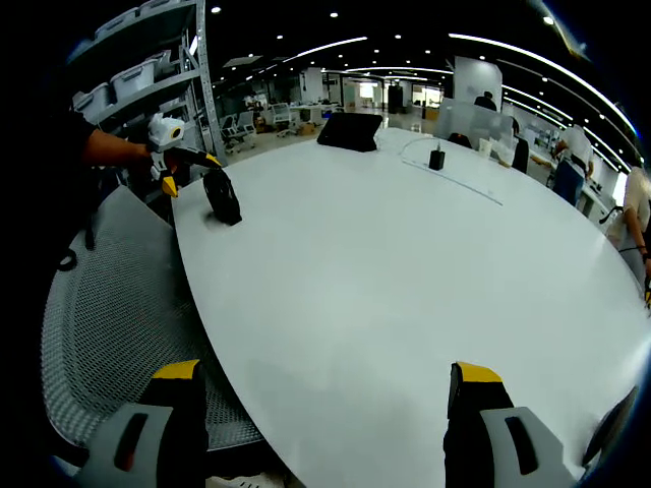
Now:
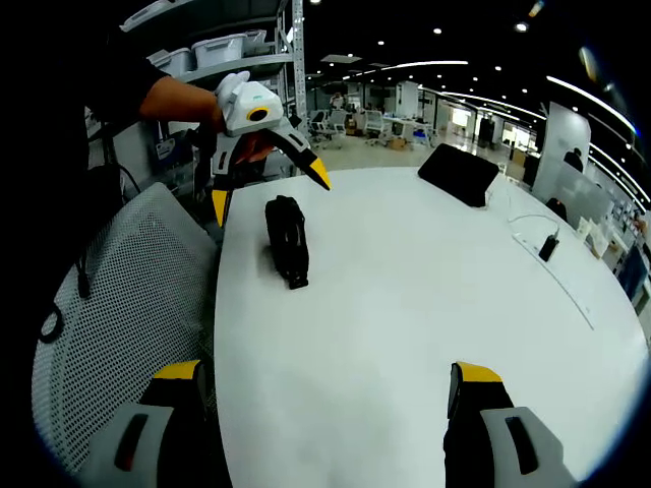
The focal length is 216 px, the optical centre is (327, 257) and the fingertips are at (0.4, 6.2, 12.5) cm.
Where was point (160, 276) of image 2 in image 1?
[137, 242]
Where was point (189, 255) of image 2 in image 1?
[155, 231]
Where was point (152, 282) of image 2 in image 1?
[132, 247]
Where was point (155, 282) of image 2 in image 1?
[134, 247]
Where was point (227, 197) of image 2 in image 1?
[174, 182]
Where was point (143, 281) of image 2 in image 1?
[126, 246]
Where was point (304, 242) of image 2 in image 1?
[234, 194]
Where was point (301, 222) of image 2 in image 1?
[229, 180]
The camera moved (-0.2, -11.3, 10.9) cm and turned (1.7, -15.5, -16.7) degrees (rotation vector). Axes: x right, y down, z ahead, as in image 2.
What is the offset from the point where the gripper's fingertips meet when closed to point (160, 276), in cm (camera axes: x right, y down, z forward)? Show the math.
Same point in image 1: (137, 242)
Lens distortion: too large to triangulate
Estimated depth ≈ 20.0 cm
Right of the camera ≈ -19.9 cm
Down from the camera ≈ 2.2 cm
Offset = (right, down, depth) - fingertips = (-19.9, 2.2, 20.0) - (0.4, 6.2, 12.5) = (-20.3, -4.0, 7.5) cm
Would closing now pinch that exact spot? no
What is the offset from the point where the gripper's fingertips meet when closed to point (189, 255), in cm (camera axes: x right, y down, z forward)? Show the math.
Same point in image 1: (155, 231)
Lens distortion: too large to triangulate
Estimated depth ≈ 27.1 cm
Right of the camera ≈ -20.3 cm
Down from the camera ≈ -0.3 cm
Offset = (right, down, depth) - fingertips = (-20.3, -0.3, 27.1) - (0.4, 6.2, 12.5) = (-20.7, -6.5, 14.6) cm
Would closing now pinch that exact spot? no
